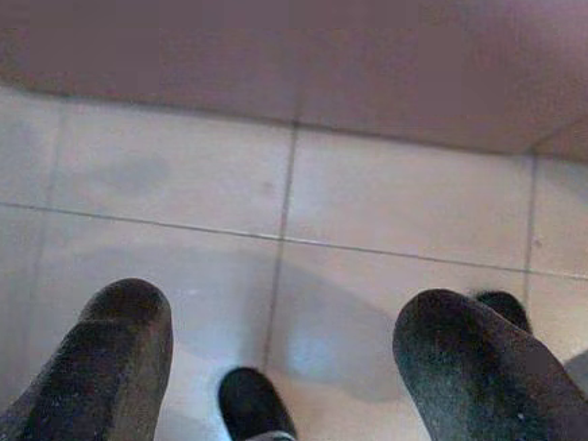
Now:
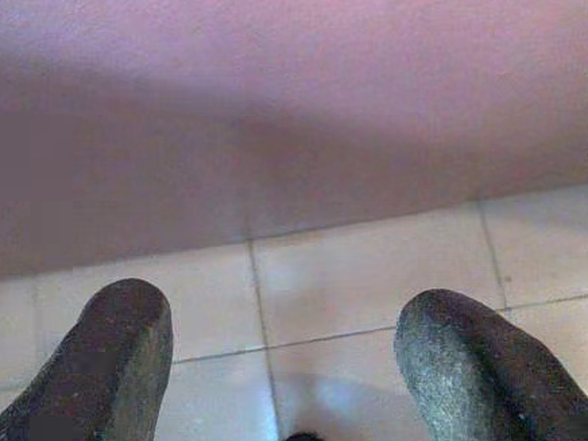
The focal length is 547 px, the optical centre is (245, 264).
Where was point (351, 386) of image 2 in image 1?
[353, 300]
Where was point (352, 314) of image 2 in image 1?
[376, 232]
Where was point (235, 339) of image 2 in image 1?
[252, 222]
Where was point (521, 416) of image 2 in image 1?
on the gripper
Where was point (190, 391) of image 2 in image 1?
[193, 260]
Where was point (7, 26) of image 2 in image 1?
out of view
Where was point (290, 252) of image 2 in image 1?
[333, 154]
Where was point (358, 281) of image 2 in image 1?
[391, 201]
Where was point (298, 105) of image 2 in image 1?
out of view
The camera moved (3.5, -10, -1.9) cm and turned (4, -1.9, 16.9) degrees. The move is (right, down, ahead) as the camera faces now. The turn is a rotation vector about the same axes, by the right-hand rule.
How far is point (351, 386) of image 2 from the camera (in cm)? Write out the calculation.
Match in image 1: (353, 300)
Lens distortion: small
Corrected for the turn = (353, 300) rotated by (-4, 1.9, -16.9) degrees = (384, 302)
Parallax in y = 302 - 386 = -84 px
Pixels from centre = 302 - 264 = 38 px
Depth = (focal length * move down - pixels from centre * move ahead) / parallax = (547 * (-10) - 38 * (-1.9)) / (-84) = (-5470 - (-72.2)) / (-84) = -5397.8 / (-84) = 64.3 cm
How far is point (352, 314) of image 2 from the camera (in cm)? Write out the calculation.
Match in image 1: (376, 232)
Lens distortion: small
Corrected for the turn = (376, 232) rotated by (-4, 1.9, -16.9) degrees = (385, 230)
Parallax in y = 230 - 314 = -84 px
Pixels from centre = 230 - 264 = -34 px
Depth = (focal length * move down - pixels from centre * move ahead) / parallax = (547 * (-10) - (-34) * (-1.9)) / (-84) = (-5470 - 64.6) / (-84) = -5534.6 / (-84) = 65.9 cm
